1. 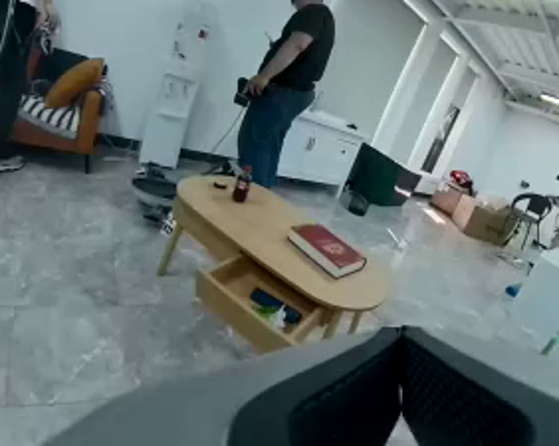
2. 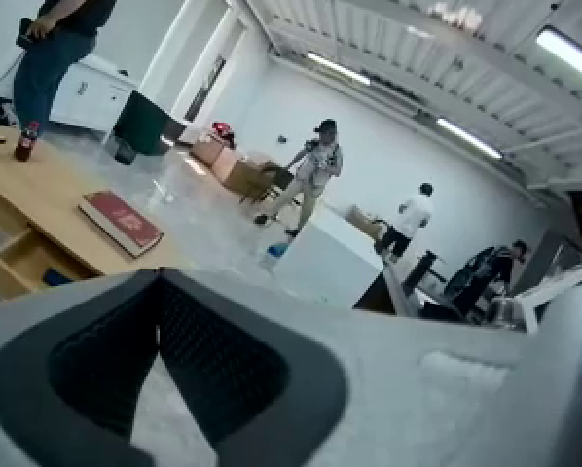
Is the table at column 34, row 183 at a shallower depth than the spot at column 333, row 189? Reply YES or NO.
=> YES.
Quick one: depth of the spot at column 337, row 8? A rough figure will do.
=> ~343 centimeters.
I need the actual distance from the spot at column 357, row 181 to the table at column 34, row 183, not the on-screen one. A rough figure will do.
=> ~538 centimeters.
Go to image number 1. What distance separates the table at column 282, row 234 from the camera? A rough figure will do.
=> ~124 centimeters.
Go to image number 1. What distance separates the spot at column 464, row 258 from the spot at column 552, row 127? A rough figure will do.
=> ~340 centimeters.
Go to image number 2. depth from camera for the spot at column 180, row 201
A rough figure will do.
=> ~274 centimeters.
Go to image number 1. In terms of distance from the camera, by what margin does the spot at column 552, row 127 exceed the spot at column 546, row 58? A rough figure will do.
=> ~79 centimeters.
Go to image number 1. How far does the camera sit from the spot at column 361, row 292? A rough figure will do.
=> ~103 centimeters.
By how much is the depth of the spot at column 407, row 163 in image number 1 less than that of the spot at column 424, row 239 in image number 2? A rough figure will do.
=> 112 centimeters.
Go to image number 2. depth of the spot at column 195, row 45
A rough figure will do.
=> ~373 centimeters.
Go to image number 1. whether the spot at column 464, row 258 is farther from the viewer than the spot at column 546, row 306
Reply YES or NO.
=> YES.
